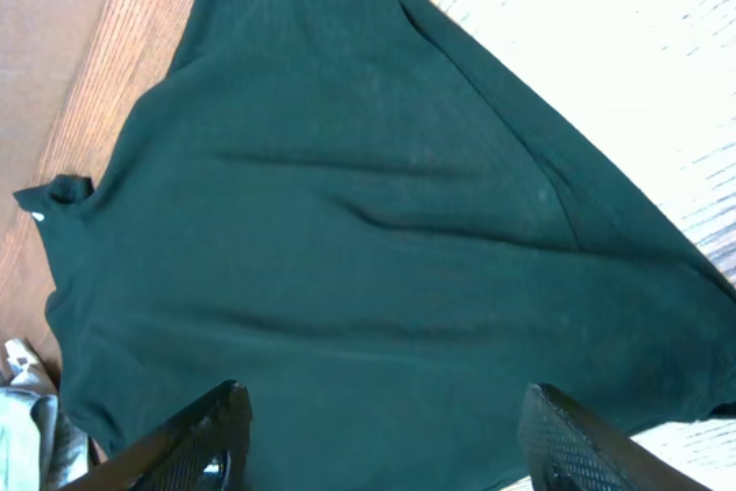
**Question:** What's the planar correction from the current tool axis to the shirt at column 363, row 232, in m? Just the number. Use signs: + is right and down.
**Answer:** [-0.015, 0.042]

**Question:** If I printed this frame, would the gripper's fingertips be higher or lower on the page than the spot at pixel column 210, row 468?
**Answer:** higher

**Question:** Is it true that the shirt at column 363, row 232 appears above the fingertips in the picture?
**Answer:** yes

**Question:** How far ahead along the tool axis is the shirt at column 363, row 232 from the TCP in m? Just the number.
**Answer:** 0.195

